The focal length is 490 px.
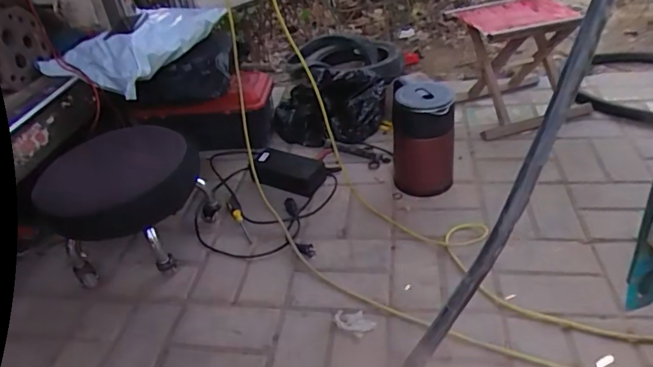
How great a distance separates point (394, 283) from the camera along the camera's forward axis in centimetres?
95.8

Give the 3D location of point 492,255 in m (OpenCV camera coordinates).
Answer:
(0.149, 0.065, 0.441)

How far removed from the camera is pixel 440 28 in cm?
205.8

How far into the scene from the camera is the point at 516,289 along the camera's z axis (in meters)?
0.919

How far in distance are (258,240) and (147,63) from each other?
1.552 feet

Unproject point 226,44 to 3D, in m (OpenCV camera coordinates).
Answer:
(-0.257, -0.355, 1.256)

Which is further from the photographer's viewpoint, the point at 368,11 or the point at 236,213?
the point at 368,11

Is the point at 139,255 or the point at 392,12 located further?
the point at 392,12

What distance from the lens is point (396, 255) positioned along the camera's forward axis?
40.25 inches

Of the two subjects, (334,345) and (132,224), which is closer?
(334,345)

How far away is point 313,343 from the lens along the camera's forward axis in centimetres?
85.7

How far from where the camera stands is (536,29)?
4.022ft

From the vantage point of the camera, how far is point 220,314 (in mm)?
932

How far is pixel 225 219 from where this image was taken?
114.6 cm

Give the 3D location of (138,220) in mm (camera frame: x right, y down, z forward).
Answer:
(-367, 72, 960)

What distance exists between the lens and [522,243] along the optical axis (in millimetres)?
1013

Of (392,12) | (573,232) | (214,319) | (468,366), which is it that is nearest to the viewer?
(468,366)

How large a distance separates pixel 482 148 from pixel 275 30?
1.262m

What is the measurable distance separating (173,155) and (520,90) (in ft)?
3.573

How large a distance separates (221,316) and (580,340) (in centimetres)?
62.9

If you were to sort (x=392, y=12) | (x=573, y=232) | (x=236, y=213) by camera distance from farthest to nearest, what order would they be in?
(x=392, y=12), (x=236, y=213), (x=573, y=232)

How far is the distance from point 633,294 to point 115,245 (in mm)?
969

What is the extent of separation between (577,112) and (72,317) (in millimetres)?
1332
